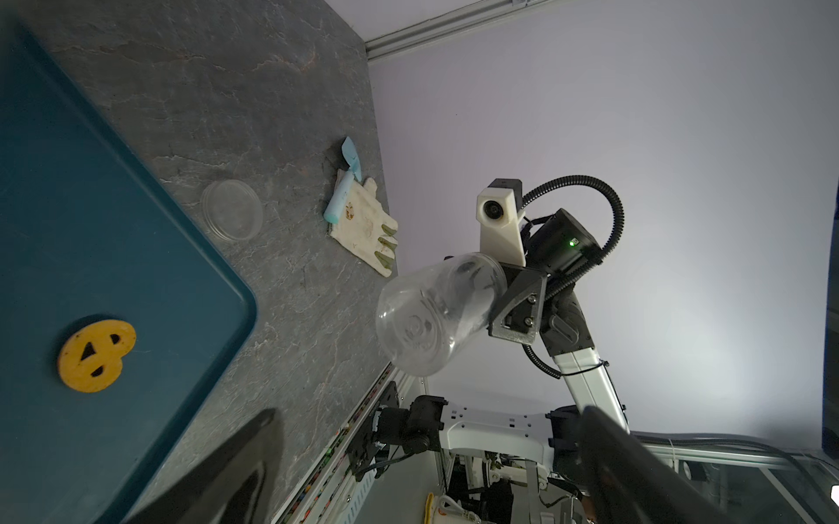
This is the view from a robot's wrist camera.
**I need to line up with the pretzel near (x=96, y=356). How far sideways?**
left: 23.7 centimetres

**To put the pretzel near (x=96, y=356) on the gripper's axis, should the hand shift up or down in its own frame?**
down

